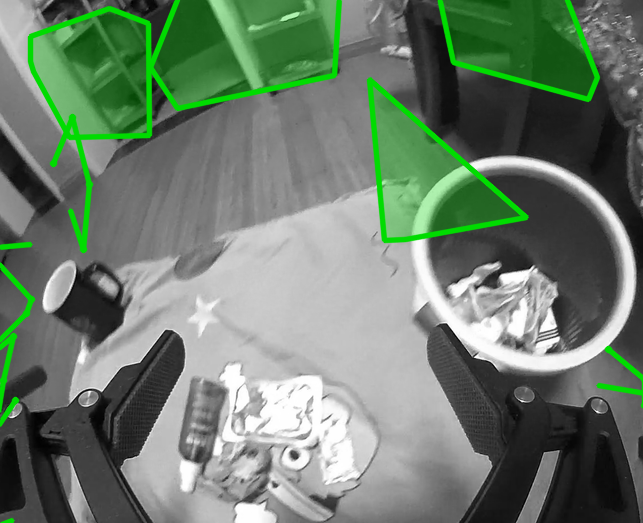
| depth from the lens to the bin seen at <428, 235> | 11.9 inches |
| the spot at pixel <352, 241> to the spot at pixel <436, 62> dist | 22.3 inches |
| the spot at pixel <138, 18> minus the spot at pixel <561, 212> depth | 66.2 inches |
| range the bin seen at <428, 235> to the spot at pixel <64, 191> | 89.7 inches |
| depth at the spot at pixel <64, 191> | 60.5 inches |
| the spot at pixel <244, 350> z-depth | 12.6 inches |
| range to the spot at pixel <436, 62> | 23.3 inches |
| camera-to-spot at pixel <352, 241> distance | 13.8 inches |
